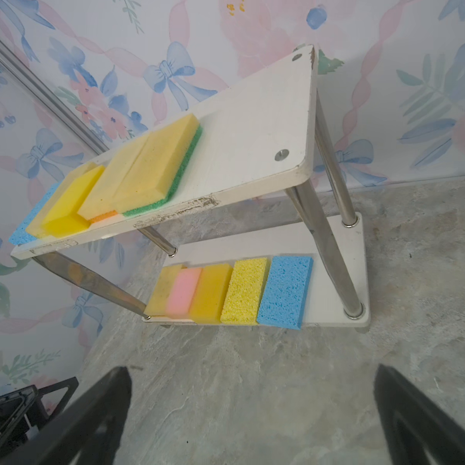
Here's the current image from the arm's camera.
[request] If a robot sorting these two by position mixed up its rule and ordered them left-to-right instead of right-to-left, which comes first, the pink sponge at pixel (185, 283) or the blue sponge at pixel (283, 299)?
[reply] the pink sponge
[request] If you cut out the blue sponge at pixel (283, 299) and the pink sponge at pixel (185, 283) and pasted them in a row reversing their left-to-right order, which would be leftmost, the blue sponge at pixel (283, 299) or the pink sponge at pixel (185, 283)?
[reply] the blue sponge
